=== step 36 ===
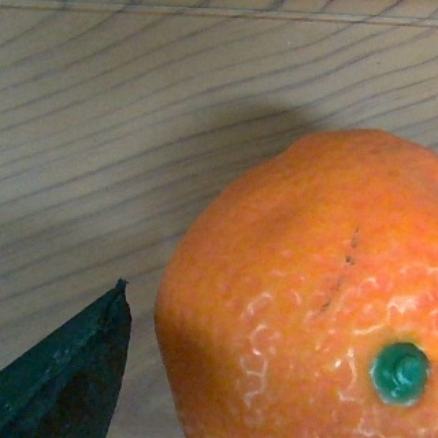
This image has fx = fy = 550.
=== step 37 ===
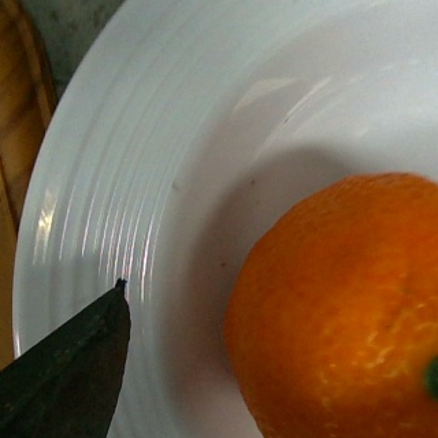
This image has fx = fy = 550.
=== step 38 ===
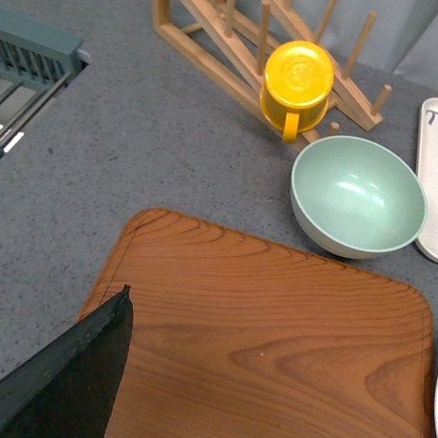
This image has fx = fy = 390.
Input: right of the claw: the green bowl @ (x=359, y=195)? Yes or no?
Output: yes
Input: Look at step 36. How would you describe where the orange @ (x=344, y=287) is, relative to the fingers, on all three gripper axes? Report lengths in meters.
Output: left: 0.005 meters, up: 0.020 meters, back: 0.019 meters
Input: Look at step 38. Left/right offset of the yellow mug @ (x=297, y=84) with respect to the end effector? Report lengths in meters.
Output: right: 0.031 meters
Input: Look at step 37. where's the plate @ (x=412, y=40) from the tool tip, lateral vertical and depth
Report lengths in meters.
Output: right: 0.020 meters, up: 0.033 meters, forward: 0.073 meters
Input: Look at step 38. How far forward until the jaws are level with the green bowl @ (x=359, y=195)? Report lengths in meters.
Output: 0.309 meters
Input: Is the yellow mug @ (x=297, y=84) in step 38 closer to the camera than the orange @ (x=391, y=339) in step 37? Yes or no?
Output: no
